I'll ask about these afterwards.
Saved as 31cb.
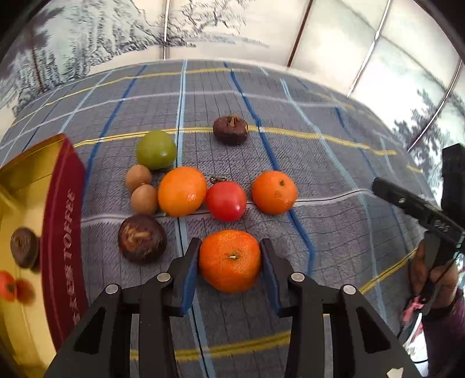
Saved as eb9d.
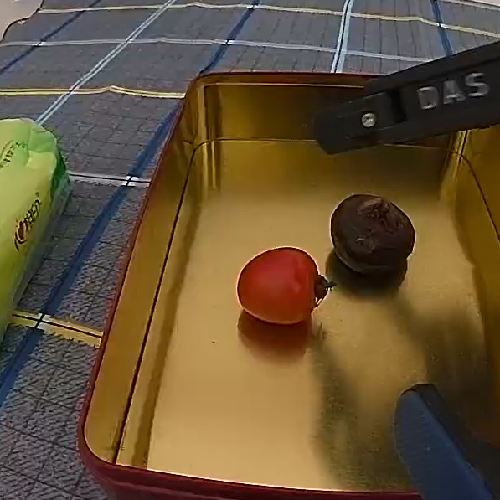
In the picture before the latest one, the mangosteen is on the left.
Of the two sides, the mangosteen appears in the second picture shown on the right.
